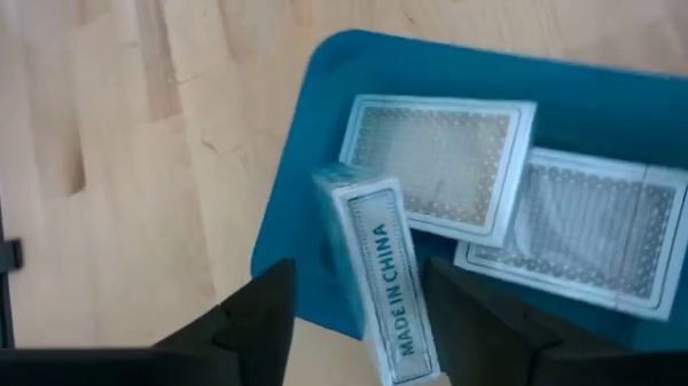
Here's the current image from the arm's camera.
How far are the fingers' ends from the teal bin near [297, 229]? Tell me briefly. Around 6.8 centimeters, I'd say.
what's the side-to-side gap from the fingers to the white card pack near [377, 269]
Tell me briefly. For the white card pack near [377, 269]: 0.5 centimeters to the right.
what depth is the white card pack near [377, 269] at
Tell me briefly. It's 10.7 centimeters away.
